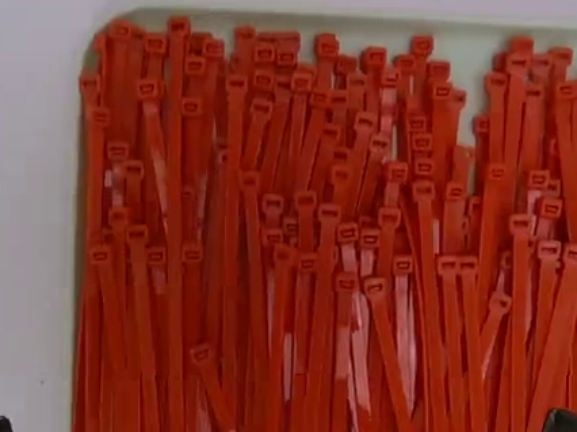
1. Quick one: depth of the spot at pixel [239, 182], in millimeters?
222
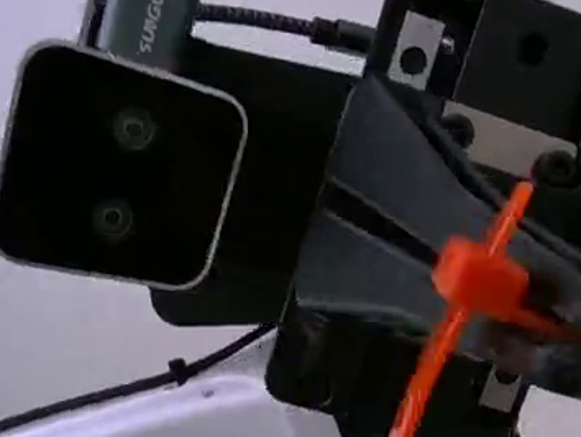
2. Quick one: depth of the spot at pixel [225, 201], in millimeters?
137
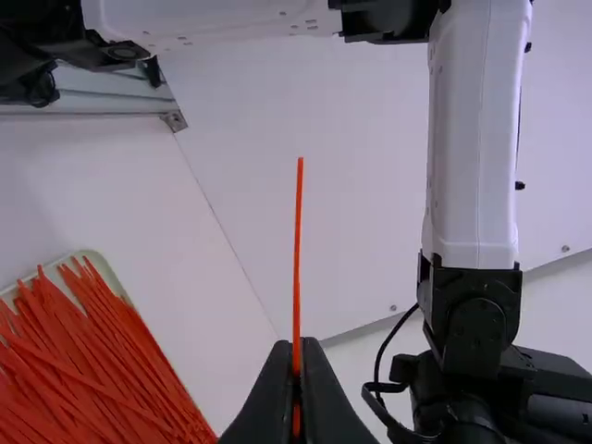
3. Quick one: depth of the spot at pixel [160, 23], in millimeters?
264
